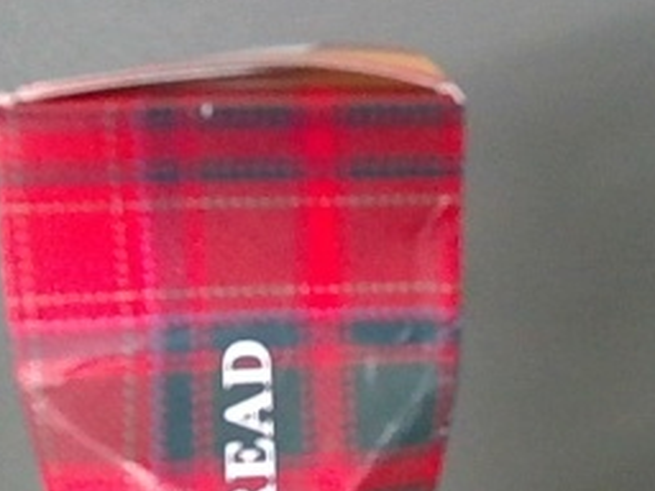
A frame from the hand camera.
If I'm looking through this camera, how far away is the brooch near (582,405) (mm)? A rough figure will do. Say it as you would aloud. Brooch not found.
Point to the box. (236,451)
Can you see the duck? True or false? False.
